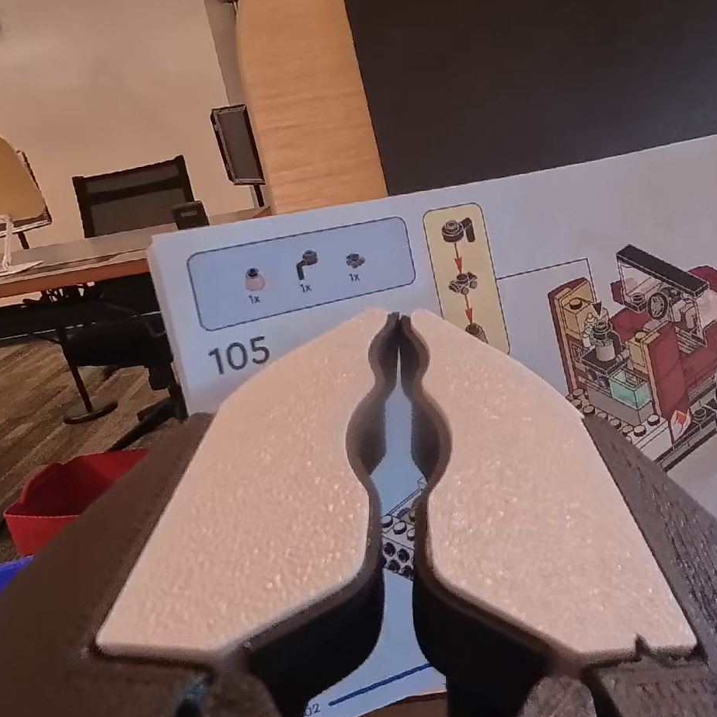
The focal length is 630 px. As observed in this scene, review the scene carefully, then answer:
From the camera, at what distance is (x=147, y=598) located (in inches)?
2.77

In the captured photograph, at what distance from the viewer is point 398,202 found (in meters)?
0.157

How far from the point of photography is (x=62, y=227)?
437.4cm

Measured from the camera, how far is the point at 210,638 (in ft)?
0.216

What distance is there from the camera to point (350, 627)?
0.071 metres

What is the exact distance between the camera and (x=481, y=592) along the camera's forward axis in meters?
0.069

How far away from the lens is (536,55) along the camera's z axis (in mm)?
171

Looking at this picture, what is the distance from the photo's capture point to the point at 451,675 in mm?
75

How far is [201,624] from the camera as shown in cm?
6.7
